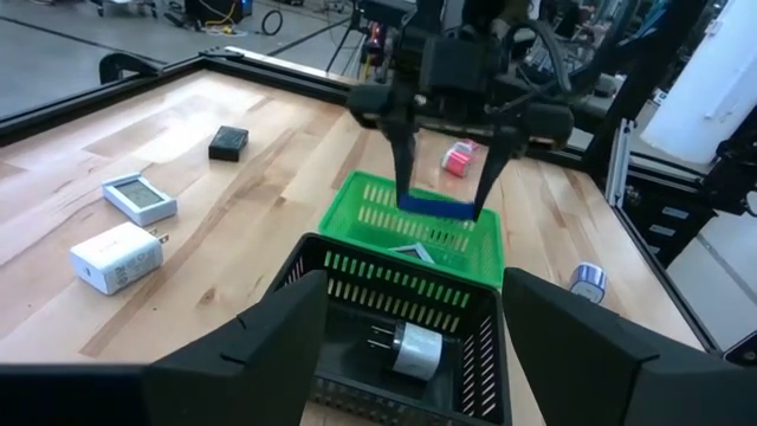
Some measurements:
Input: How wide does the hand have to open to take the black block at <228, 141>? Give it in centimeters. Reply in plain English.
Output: The black block at <228, 141> has a width of 3.9 cm.
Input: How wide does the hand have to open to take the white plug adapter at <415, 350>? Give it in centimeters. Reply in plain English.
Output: The white plug adapter at <415, 350> has a width of 2.8 cm.
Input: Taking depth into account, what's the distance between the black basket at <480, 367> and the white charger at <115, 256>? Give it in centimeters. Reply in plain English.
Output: Going straight from the black basket at <480, 367> to the white charger at <115, 256> covers 26.2 cm.
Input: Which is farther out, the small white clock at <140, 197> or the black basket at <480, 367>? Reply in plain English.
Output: When the small white clock at <140, 197> and the black basket at <480, 367> are compared by camera distance, the farther is the small white clock.
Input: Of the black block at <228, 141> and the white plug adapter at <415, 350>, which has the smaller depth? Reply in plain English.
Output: Weighing the black block at <228, 141> against the white plug adapter at <415, 350> for camera distance, the nearer is the white plug adapter.
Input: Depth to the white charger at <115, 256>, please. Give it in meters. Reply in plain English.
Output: From where the picture was taken, the white charger at <115, 256> is about 0.266 m away.
